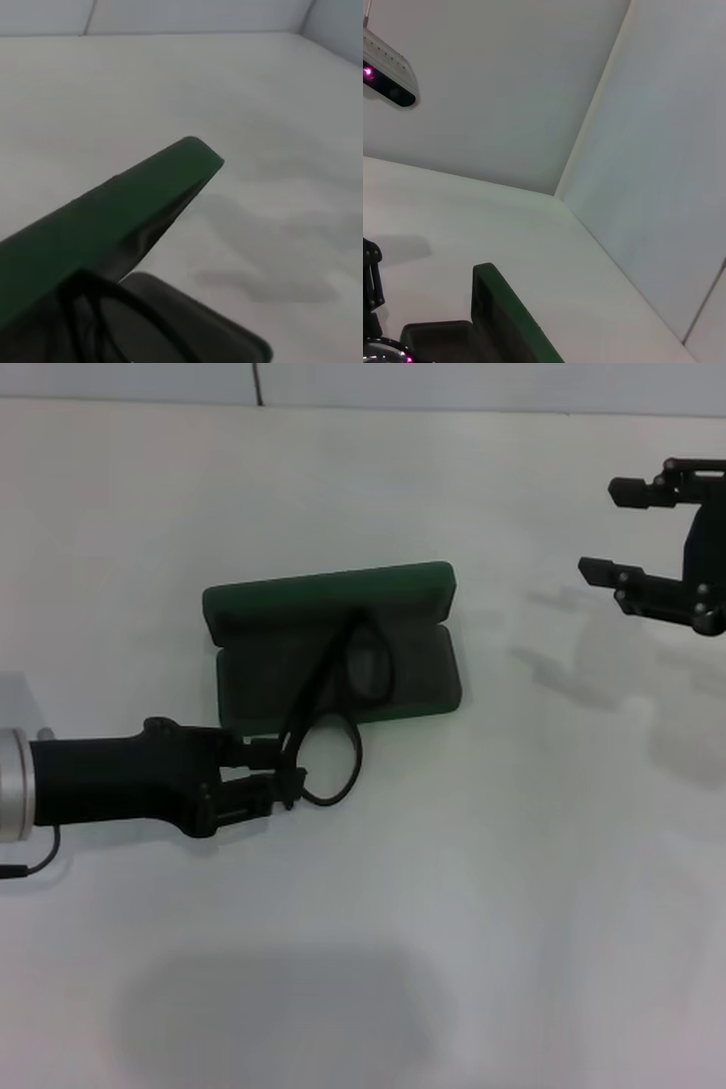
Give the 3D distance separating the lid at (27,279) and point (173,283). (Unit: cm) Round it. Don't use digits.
Seventeen centimetres
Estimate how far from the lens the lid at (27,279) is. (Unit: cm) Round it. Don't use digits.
Nineteen centimetres
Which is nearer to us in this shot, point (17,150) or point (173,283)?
Point (173,283)
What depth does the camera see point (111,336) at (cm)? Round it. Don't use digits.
Twenty-nine centimetres
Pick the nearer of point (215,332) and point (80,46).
Point (215,332)
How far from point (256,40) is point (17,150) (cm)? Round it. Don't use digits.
Forty-six centimetres
